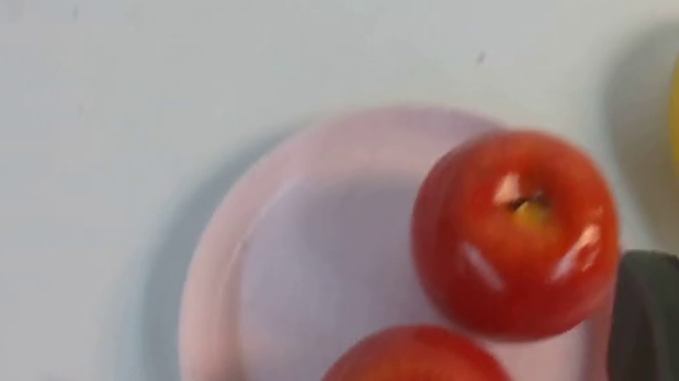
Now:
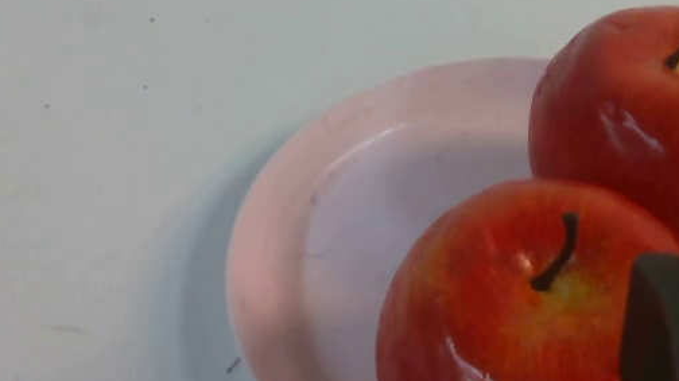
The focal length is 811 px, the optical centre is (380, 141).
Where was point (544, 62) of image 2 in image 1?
[437, 111]
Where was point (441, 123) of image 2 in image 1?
[348, 162]
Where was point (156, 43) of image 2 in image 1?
[80, 52]
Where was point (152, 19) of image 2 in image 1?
[72, 20]
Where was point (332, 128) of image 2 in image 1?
[254, 179]
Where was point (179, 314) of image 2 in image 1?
[140, 358]
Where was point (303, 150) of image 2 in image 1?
[231, 204]
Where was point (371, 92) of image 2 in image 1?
[287, 142]
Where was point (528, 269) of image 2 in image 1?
out of view
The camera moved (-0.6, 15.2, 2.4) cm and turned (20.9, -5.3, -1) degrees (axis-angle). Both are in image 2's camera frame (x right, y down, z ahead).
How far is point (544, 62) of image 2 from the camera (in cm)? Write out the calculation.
Match in image 1: (437, 111)
Lens distortion: small
Corrected for the turn = (437, 111) rotated by (-20.9, 5.3, 1) degrees = (517, 420)
Parallax in y = 420 - 62 = 358 px
Pixels from centre = 420 - 141 = 279 px
Depth = (focal length * move down - pixels from centre * move ahead) / parallax = (811 * 15.2 - 279 * 2.4) / 358 = (12327.2 - 669.6) / 358 = 11657.6 / 358 = 32.6 cm
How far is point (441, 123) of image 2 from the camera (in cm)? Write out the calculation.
Match in image 1: (348, 162)
Lens distortion: small
Corrected for the turn = (348, 162) rotated by (-20.9, 5.3, 1) degrees = (421, 475)
Parallax in y = 475 - 123 = 352 px
Pixels from centre = 475 - 141 = 334 px
Depth = (focal length * move down - pixels from centre * move ahead) / parallax = (811 * 15.2 - 334 * 2.4) / 352 = (12327.2 - 801.6) / 352 = 11525.6 / 352 = 32.7 cm
